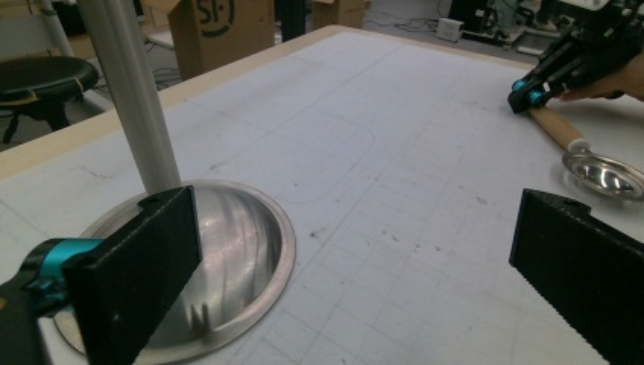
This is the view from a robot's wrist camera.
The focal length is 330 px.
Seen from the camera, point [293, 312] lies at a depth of 19.1 cm.
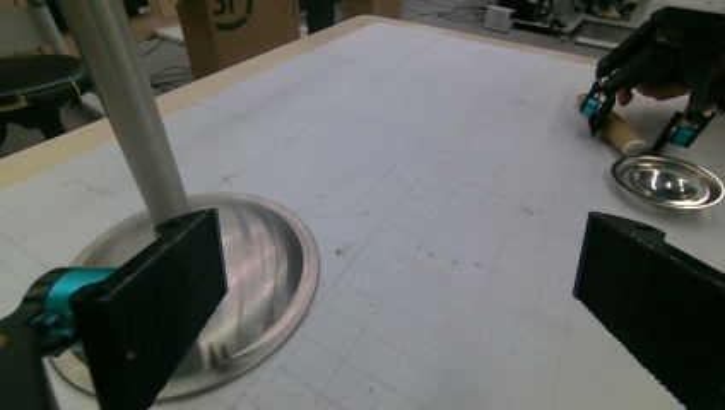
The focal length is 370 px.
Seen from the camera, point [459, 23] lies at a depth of 305.1 cm.
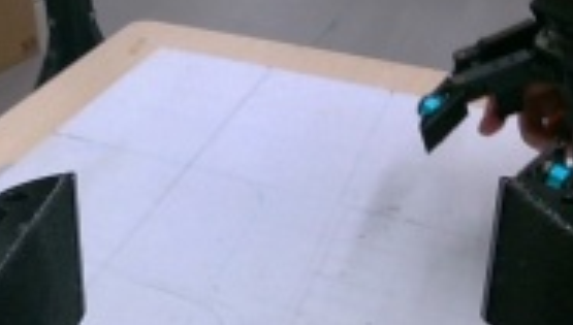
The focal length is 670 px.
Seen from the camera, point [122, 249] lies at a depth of 45.3 cm.
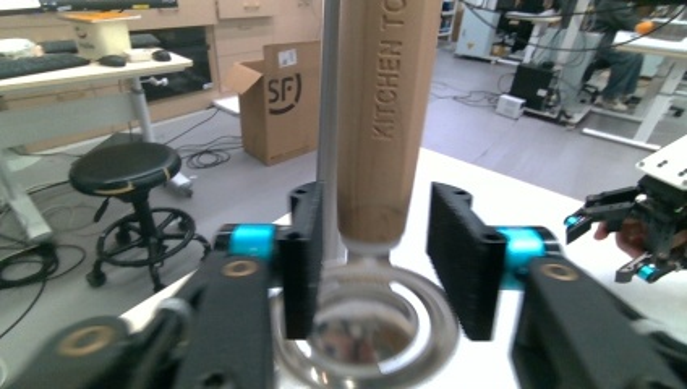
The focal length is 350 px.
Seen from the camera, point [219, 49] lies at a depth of 269.1 cm.
